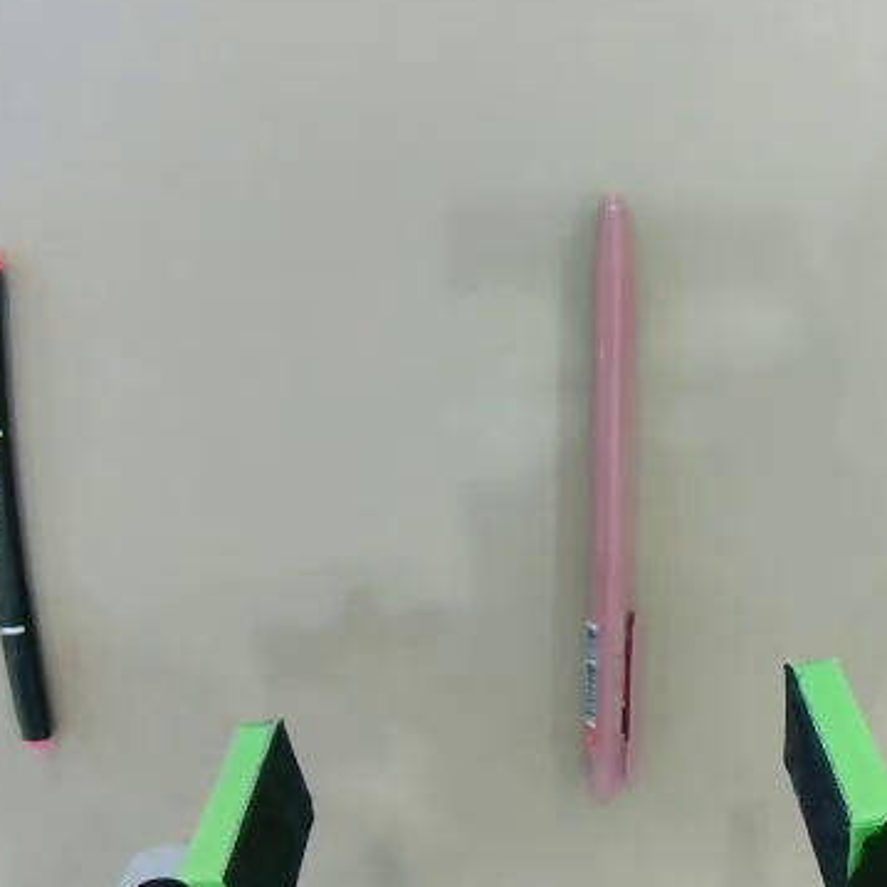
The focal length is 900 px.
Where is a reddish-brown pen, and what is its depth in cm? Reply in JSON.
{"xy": [609, 500], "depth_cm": 20.5}
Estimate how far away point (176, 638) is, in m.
0.218
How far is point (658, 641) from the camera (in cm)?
21.3
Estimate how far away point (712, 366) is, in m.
0.205
